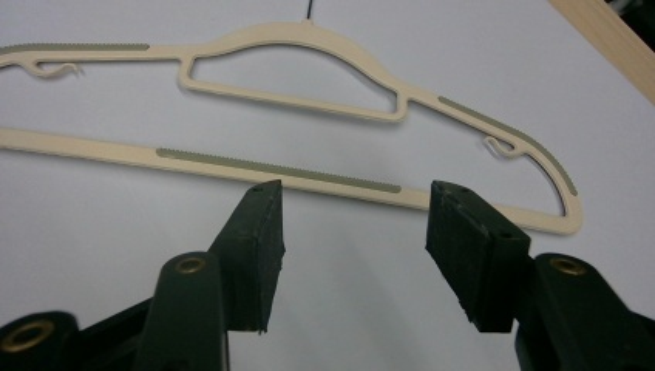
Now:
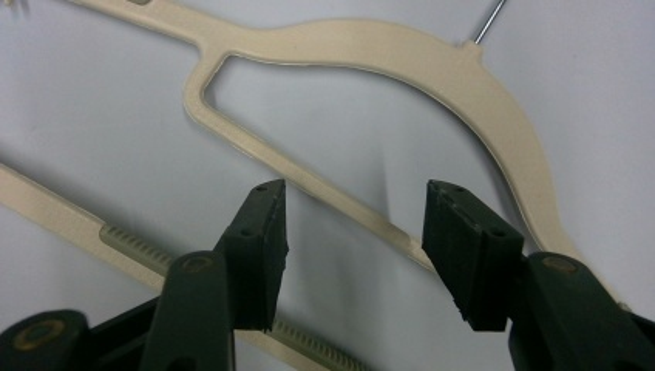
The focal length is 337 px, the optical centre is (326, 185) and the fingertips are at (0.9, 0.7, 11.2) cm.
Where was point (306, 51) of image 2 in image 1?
[230, 44]
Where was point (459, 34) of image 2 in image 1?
[298, 18]
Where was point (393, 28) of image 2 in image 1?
[267, 24]
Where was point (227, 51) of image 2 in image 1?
[194, 55]
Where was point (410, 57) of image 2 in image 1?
[280, 32]
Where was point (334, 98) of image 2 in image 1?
[253, 60]
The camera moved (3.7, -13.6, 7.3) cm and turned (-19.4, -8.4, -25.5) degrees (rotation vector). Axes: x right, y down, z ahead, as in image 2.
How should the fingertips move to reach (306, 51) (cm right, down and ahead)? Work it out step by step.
In image 1: (230, 44)
Lens distortion: small
Without the rotation = (230, 44) rotated by (19.4, 8.4, 25.5) degrees = (378, -137)
Disparity in y = -137 - 51 = -188 px
Pixels from centre = -137 - 185 = -322 px
Depth = (focal length × move down - pixels from centre × move ahead) / disparity = (337 × (-13.6) - (-322) × 7.3) / (-188) = (-4583.2 - (-2350.6)) / (-188) = -2232.6 / (-188) = 11.9 cm
Right of the camera = (x - centre x) × depth / focal length = (306 - 326) × 11.9 / 337 = -0.7 cm
Down from the camera = (y - centre y) × depth / focal length = (51 - 185) × 11.9 / 337 = -4.7 cm
Offset = (right, down, depth) - fingertips = (-0.7, -4.7, 11.9) - (0.9, 0.7, 11.2) = (-1.6, -5.4, 0.7) cm
If I closed now, would that point be between the fingertips? no
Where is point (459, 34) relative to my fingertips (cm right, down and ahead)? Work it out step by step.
In image 1: (298, 18)
Lens distortion: small
Without the rotation = (298, 18) rotated by (19.4, 8.4, 25.5) degrees = (473, -143)
Disparity in y = -143 - 34 = -177 px
Pixels from centre = -143 - 185 = -328 px
Depth = (focal length × move down - pixels from centre × move ahead) / disparity = (337 × (-13.6) - (-328) × 7.3) / (-177) = (-4583.2 - (-2394.4)) / (-177) = -2188.8 / (-177) = 12.4 cm
Right of the camera = (x - centre x) × depth / focal length = (459 - 326) × 12.4 / 337 = 4.9 cm
Down from the camera = (y - centre y) × depth / focal length = (34 - 185) × 12.4 / 337 = -5.6 cm
Offset = (right, down, depth) - fingertips = (4.9, -5.6, 12.4) - (0.9, 0.7, 11.2) = (4.0, -6.3, 1.2) cm
If I closed now, would that point be between the fingertips? no
